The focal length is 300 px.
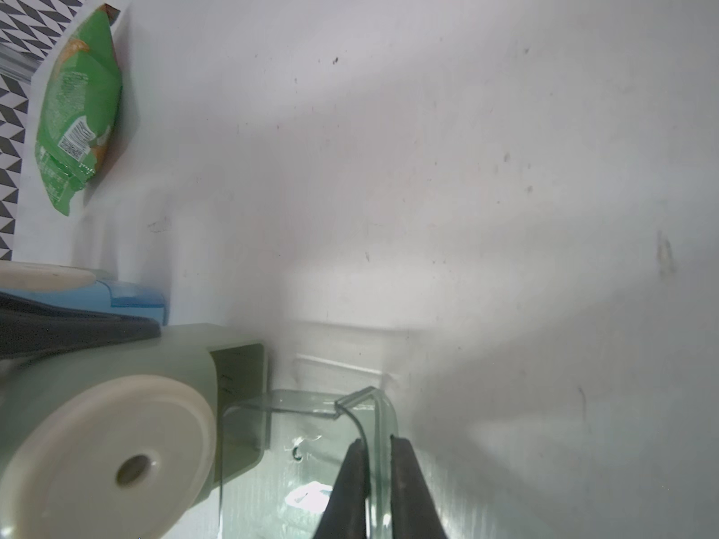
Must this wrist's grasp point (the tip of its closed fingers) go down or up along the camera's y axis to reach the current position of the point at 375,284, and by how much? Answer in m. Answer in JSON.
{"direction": "up", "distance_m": 0.048}

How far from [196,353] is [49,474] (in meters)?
0.047

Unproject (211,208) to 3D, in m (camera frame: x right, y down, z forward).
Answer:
(-0.087, -0.033, 0.176)

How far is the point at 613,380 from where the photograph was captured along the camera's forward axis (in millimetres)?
78

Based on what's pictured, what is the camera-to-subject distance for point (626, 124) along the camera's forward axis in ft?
0.267

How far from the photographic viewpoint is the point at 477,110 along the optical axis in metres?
0.102

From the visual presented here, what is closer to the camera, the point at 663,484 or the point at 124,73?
the point at 663,484

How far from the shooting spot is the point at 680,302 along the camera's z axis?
0.073 metres

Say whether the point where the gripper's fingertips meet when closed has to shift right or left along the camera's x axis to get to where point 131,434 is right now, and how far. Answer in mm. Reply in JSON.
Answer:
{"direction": "left", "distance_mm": 75}

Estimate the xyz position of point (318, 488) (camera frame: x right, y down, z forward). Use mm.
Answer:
(-17, 84, 120)

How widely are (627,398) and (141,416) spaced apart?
13.9 centimetres

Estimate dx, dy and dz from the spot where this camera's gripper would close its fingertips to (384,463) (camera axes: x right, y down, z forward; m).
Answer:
(0.007, 0.011, 0.014)

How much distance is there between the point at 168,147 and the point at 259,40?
3.90 inches

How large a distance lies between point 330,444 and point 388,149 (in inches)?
4.34

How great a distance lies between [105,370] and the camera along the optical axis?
0.310 ft

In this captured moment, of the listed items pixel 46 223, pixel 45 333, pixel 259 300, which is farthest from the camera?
pixel 46 223

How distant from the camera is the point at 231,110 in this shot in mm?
175

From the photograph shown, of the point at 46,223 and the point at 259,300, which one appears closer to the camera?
the point at 259,300

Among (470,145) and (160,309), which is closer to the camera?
(470,145)

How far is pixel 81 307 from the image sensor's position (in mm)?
153

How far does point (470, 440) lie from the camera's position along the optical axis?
0.310 feet

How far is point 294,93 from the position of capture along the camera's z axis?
148 millimetres

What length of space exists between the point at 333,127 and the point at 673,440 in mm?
141

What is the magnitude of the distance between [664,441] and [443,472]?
0.056 meters

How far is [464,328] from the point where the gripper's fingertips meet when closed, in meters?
0.048

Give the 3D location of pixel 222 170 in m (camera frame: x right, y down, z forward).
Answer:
(-0.080, -0.053, 0.174)

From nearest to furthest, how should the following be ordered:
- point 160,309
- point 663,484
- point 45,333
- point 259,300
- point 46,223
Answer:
1. point 663,484
2. point 45,333
3. point 259,300
4. point 160,309
5. point 46,223
